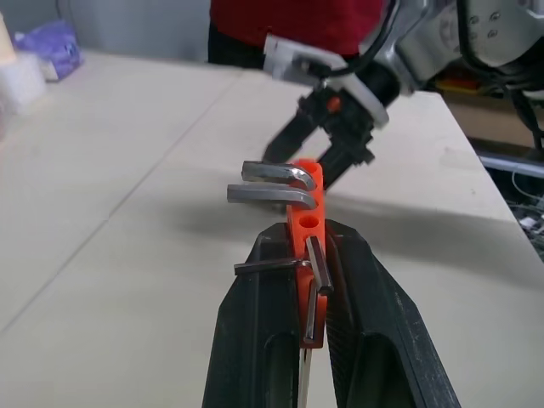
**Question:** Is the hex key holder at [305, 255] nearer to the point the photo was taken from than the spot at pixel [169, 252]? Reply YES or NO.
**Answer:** YES.

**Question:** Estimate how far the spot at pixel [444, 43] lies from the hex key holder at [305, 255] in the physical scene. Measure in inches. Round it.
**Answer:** Looks like 9 in.

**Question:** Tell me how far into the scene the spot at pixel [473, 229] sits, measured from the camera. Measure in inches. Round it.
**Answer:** About 13 in from the camera.

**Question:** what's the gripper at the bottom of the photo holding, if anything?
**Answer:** it's holding an orange holder with metal hex keys in it.

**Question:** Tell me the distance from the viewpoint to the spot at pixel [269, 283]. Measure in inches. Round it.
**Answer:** Approximately 3 in.

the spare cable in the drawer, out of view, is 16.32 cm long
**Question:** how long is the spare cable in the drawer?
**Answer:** the spare cable is 16.32 cm long.

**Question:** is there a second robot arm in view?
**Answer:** yes, there is

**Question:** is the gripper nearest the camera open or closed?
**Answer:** closed on an object

